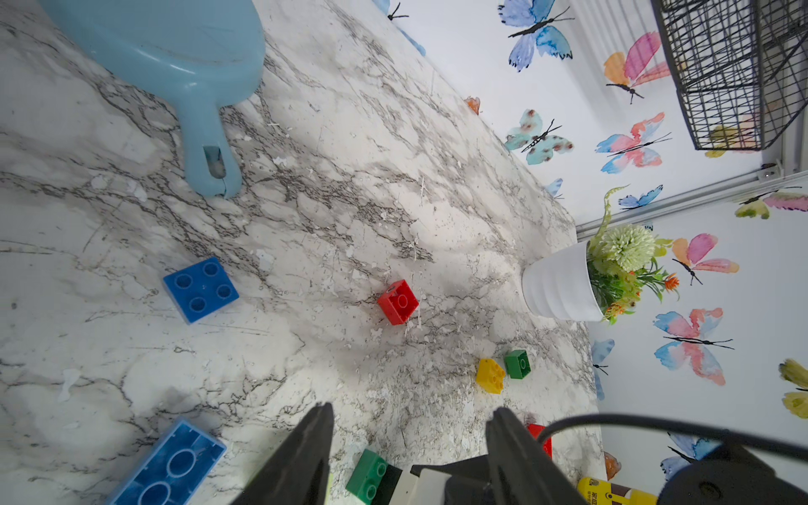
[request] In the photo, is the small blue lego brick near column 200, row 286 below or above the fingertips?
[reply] The small blue lego brick near column 200, row 286 appears above the fingertips in the photo.
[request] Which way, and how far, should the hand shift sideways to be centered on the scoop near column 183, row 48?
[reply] 16.0 cm left.
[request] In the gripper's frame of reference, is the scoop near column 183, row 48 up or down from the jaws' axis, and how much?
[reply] Move the gripper 12.2 cm up.
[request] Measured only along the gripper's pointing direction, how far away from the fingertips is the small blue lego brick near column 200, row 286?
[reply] 9.5 cm in the pointing direction.
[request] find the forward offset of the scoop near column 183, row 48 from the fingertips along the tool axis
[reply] That'd be 18.2 cm.
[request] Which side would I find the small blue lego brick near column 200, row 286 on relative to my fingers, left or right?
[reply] From what I can see, left.
